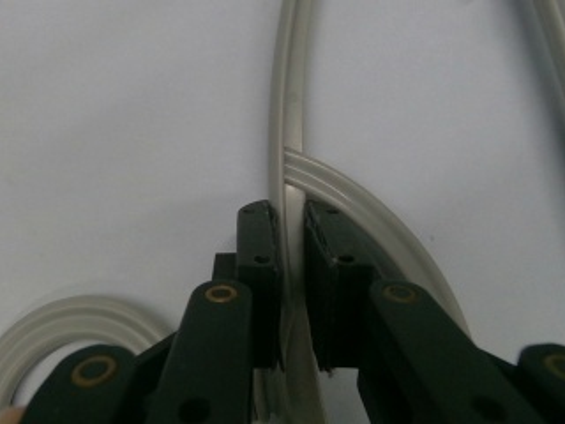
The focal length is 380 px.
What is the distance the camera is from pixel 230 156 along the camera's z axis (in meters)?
0.12

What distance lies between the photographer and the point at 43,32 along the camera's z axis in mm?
117

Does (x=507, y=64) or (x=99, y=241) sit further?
(x=507, y=64)

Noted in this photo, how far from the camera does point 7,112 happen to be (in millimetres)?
112

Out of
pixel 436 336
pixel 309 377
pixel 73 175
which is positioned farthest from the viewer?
pixel 73 175

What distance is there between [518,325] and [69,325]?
0.12 meters

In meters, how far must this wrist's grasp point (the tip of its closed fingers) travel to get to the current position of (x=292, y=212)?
0.02

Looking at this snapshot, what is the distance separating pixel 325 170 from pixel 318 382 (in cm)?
5.0

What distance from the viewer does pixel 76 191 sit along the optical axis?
0.11m

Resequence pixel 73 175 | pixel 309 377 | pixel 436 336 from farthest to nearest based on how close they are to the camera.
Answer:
pixel 73 175 > pixel 309 377 > pixel 436 336

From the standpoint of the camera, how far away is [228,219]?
4.39 inches

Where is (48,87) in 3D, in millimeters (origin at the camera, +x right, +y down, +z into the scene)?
(-74, -40, 114)

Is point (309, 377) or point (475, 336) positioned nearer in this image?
point (309, 377)

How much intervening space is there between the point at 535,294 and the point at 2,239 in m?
0.15

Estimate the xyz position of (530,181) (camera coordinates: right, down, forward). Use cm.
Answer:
(7.4, -0.9, 12.1)

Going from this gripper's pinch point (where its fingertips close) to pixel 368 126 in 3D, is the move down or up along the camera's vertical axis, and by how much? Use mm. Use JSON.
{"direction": "up", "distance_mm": 33}

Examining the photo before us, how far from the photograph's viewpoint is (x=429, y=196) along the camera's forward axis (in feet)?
0.39

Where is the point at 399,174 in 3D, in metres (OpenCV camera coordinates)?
(0.035, -0.011, 0.118)

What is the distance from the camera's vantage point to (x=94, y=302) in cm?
9.2

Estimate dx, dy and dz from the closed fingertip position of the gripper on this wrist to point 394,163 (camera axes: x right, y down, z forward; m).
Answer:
(0.034, -0.021, 0.006)

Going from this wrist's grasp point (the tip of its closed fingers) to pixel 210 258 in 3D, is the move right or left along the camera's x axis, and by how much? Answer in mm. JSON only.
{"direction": "left", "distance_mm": 21}

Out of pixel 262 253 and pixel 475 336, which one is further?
pixel 475 336

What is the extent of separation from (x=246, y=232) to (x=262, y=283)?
0.047 feet

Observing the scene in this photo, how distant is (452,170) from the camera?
0.12 metres

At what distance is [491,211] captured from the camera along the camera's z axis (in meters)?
0.12

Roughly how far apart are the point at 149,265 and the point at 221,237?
0.02m

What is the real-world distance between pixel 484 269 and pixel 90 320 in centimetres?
10.7
